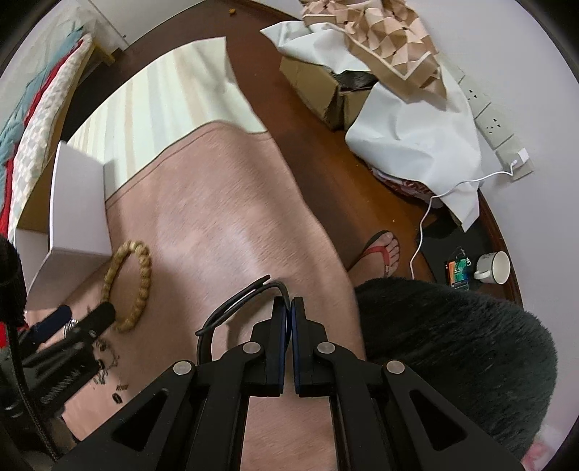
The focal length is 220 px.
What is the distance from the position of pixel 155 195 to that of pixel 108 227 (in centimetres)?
6.8

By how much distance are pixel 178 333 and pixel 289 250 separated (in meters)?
0.106

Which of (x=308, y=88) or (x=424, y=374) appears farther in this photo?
(x=308, y=88)

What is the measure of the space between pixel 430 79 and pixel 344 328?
0.523 metres

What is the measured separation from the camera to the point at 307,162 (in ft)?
1.967

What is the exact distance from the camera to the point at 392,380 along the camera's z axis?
5.7 centimetres

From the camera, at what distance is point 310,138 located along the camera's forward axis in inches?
23.97

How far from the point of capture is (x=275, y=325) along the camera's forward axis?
0.316 ft

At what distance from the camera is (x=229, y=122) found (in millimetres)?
173

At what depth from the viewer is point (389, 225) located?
551 millimetres

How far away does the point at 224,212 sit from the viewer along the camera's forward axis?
0.152 meters

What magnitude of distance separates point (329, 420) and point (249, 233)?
0.488ft

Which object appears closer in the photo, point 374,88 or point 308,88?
point 374,88

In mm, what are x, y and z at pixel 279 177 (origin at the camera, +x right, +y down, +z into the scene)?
(-7, -59, 185)

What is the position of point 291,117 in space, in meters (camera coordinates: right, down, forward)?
(0.011, -0.410, 0.627)

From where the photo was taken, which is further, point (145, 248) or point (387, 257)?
point (387, 257)

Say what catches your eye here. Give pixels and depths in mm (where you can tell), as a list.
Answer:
- white cable [429, 208]
- cardboard carton [315, 83]: 470 mm
- small packet [459, 270]: 485 mm
- white sheet [415, 137]: 402 mm
- wall socket strip [496, 126]
- mug [494, 267]

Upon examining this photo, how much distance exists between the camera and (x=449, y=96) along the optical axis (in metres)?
0.323
